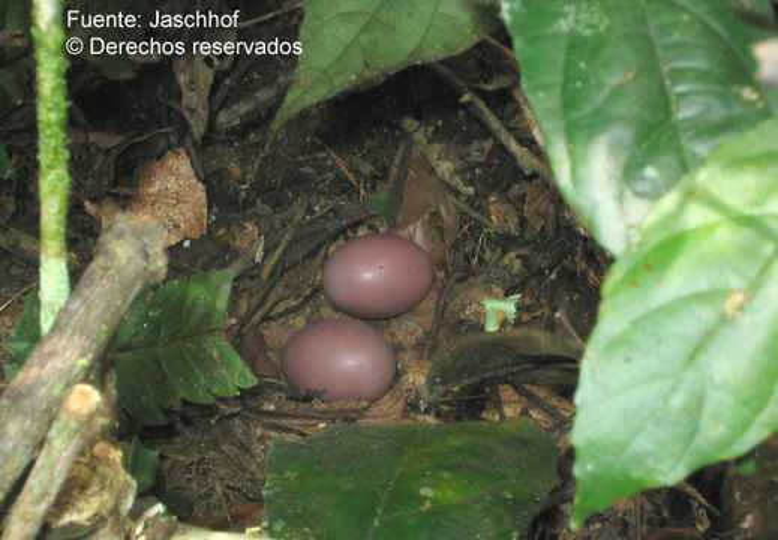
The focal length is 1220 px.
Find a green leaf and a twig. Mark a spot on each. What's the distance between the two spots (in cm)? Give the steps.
Green leaf: at (177, 348), depth ≈ 40.5 cm
Twig: at (495, 125), depth ≈ 48.0 cm
Difference across the image ≈ 14.0 cm
Depth difference = 48.0 − 40.5 = 7.5 cm
Straight-line distance = √(difference across the image² + depth difference²) = √(14.0² + 7.5²) = 15.9 cm
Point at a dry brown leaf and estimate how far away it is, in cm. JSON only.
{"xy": [426, 212], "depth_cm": 50.4}
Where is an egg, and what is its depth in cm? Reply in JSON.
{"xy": [377, 276], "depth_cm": 47.3}
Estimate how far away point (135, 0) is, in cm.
44.6
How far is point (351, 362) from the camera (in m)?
0.46
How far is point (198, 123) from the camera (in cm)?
48.8
